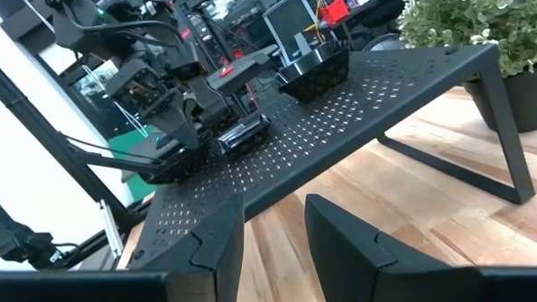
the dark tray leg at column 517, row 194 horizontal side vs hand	right
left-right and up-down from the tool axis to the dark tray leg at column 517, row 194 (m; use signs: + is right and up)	[0.227, -0.070]
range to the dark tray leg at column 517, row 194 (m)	0.263
